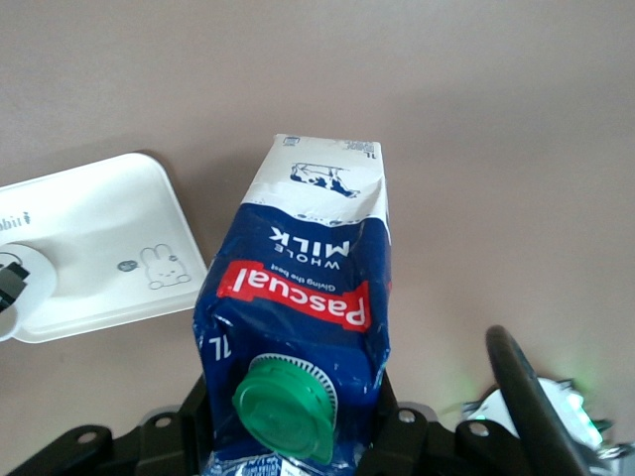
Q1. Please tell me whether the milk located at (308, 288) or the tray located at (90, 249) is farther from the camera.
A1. I'd go with the tray.

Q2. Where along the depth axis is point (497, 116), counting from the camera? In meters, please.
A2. It's roughly 0.440 m from the lens.

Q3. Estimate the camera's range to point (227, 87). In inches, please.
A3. Around 16.5 in.

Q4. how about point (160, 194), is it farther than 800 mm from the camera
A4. No

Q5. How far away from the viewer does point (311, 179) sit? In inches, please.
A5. That's 7.3 in.

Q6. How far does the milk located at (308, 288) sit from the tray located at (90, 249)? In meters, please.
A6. roughly 0.471 m

